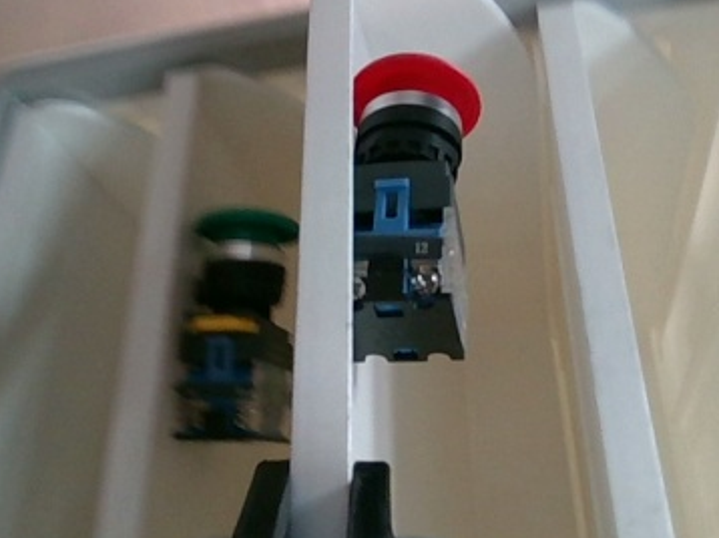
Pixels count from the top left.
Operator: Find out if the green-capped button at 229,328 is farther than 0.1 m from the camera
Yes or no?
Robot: yes
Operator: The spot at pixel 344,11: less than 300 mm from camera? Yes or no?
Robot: yes
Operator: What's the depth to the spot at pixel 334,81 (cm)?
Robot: 19.1 cm
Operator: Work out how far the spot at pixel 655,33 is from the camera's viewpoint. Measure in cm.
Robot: 26.5 cm
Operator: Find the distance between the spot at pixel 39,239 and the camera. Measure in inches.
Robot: 11.4 in
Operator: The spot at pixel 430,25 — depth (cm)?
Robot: 24.3 cm
